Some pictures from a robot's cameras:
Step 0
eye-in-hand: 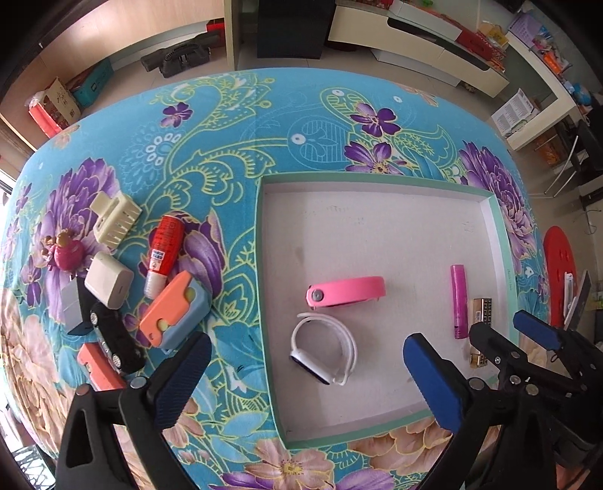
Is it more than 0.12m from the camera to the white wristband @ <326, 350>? Yes
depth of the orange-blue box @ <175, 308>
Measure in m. 0.164m
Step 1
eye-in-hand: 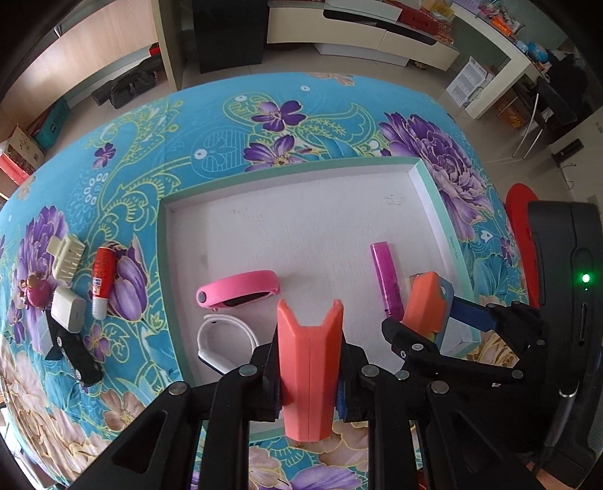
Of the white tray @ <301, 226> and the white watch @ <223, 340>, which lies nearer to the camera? The white watch
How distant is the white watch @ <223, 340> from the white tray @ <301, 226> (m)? 0.128m
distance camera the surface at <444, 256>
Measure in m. 0.236m
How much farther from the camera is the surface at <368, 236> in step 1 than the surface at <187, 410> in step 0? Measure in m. 0.066m
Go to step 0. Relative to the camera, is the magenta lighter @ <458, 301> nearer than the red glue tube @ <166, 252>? No
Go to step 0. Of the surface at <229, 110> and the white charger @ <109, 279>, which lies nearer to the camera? The white charger @ <109, 279>
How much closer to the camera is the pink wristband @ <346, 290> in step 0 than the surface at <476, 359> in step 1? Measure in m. 0.068m
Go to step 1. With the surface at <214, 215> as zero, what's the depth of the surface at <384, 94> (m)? 0.072m
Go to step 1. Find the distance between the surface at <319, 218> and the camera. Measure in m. 0.225m
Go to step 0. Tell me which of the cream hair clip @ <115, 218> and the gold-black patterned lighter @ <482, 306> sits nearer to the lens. The cream hair clip
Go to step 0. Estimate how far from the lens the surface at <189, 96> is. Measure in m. 0.207m
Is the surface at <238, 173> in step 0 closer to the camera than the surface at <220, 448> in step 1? No
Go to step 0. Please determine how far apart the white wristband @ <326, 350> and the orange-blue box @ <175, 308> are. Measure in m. 0.131m
